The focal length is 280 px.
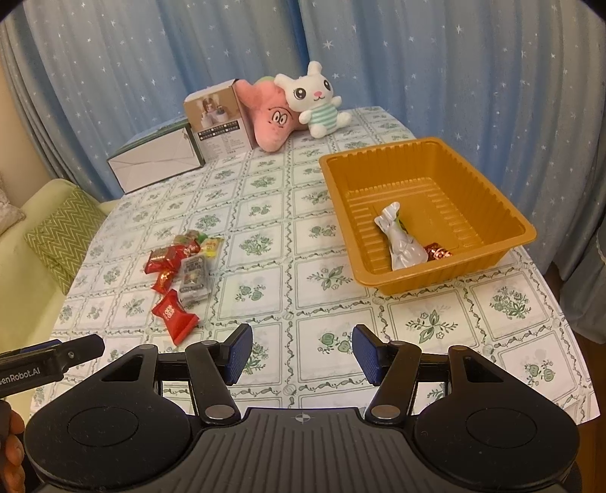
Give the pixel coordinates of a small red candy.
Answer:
[438,253]

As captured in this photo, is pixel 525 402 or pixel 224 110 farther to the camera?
pixel 224 110

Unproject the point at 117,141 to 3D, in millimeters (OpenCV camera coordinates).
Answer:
(-870, -574, 1050)

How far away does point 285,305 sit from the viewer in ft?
1.09

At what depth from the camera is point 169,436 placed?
1.80 inches

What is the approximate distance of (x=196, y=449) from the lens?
4.4 centimetres

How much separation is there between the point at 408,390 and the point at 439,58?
0.95 metres

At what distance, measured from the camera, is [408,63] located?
2.208 ft

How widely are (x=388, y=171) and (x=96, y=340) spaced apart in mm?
458

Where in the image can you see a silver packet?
(402, 242)

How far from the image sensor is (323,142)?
2.031 ft

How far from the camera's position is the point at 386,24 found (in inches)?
23.38

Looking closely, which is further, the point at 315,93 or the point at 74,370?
the point at 315,93

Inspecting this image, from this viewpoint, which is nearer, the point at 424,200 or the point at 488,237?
the point at 488,237

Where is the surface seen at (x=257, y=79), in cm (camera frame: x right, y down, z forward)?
(-14.3, -59.6, 78.1)

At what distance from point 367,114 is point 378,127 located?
4.81 inches

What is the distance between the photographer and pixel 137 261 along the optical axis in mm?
470

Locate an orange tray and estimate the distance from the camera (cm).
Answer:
(504, 216), 27.7 cm

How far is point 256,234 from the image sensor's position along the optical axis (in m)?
0.44

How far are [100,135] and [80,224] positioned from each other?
1.470ft
